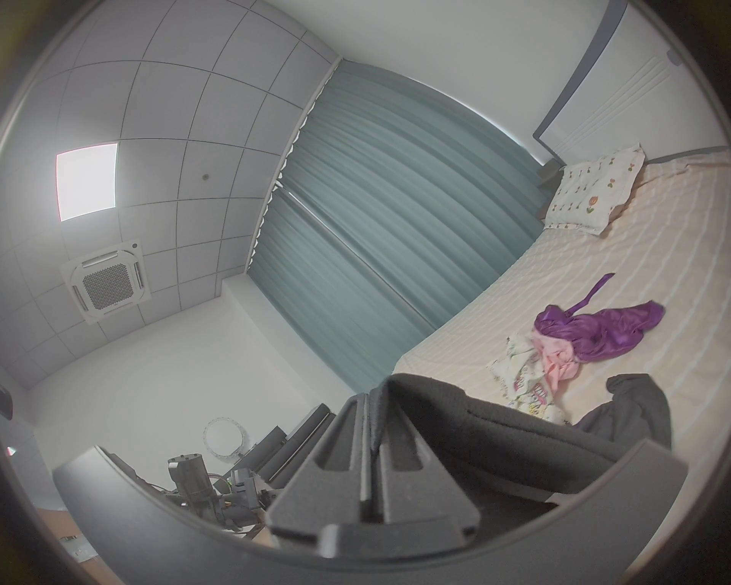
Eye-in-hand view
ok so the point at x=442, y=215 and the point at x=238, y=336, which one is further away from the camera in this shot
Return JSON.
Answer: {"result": "point at x=238, y=336"}
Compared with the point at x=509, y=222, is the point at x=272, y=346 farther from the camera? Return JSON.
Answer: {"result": true}
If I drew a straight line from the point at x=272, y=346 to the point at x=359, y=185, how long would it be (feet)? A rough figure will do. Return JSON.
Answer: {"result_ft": 8}
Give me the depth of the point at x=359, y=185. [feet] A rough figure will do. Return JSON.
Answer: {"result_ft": 6}
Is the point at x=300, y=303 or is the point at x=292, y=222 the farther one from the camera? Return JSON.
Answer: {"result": "point at x=300, y=303"}
